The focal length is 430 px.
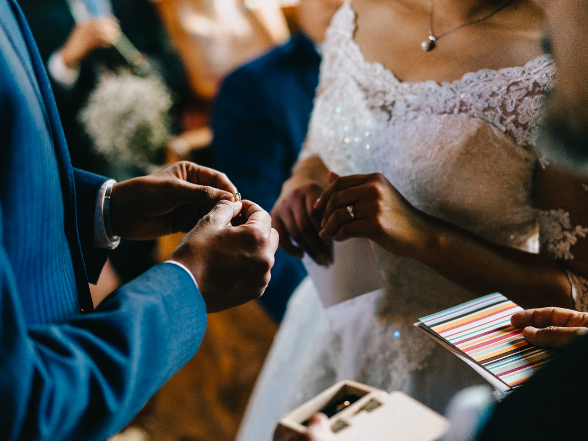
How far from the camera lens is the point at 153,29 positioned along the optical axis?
7.20ft

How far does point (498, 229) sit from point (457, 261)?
0.12 metres

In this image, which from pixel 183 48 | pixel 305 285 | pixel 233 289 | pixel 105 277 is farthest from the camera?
pixel 183 48

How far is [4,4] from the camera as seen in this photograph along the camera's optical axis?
1.37 ft

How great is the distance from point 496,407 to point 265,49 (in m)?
2.11

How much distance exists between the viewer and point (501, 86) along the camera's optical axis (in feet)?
2.16

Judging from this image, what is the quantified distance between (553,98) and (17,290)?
0.65 m

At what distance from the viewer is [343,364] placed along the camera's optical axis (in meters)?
0.83

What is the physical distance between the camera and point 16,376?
1.08 feet

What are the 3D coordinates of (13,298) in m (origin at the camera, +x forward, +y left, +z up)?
(0.34, 0.22, -0.06)

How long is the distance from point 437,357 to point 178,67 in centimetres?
204

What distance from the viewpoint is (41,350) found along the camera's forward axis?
359 millimetres

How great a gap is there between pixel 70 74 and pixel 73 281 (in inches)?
32.0

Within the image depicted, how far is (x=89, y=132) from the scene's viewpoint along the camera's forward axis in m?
0.86

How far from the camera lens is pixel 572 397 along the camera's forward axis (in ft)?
0.93

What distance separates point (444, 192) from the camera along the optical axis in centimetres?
75

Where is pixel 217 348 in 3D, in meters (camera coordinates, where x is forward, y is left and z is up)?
(1.47, 0.26, -0.44)

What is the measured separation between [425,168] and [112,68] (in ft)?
3.40

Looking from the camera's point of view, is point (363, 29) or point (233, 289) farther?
point (363, 29)

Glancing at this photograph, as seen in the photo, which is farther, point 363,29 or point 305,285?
point 305,285

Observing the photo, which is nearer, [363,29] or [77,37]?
[363,29]

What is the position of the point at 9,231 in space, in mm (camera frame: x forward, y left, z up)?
(389, 261, -10)

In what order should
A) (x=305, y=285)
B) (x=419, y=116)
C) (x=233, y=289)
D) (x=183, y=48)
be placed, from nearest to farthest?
(x=233, y=289) → (x=419, y=116) → (x=305, y=285) → (x=183, y=48)
